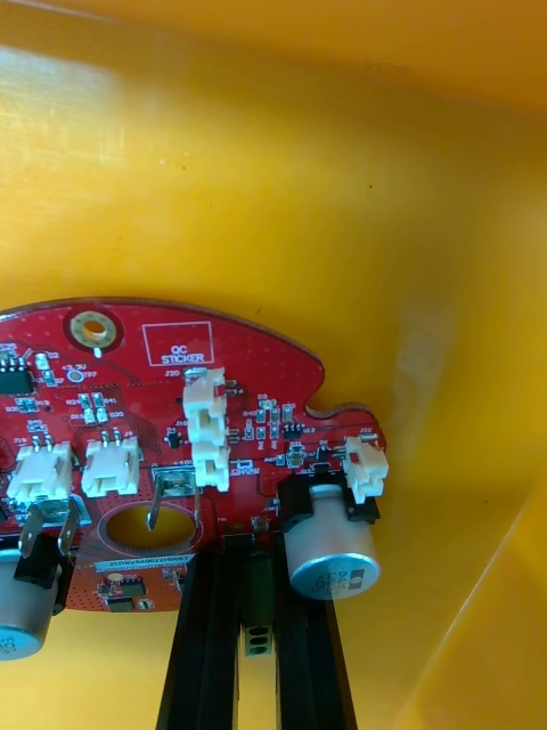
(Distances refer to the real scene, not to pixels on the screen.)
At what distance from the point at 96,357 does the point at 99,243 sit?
18 millimetres

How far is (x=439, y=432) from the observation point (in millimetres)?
92

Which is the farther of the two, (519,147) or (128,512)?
(128,512)

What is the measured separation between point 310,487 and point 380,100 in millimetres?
66

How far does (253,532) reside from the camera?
95mm

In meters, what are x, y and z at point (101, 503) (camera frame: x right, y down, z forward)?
(-0.031, 0.029, 0.087)

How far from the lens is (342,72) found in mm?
60

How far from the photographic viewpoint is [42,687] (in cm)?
13.2

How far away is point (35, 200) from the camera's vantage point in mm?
66

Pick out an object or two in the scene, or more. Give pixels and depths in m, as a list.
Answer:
- round red circuit board [170, 376]: 0.073 m

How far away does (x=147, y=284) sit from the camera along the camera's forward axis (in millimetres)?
73

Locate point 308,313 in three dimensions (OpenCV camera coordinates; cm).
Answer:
(0.8, -0.7, 7.7)

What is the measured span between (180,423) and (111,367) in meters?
0.02

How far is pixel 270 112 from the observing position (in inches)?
2.44

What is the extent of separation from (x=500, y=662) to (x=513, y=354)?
8.1 centimetres

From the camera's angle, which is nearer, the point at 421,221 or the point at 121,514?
the point at 421,221

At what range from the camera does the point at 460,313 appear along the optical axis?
0.08 m
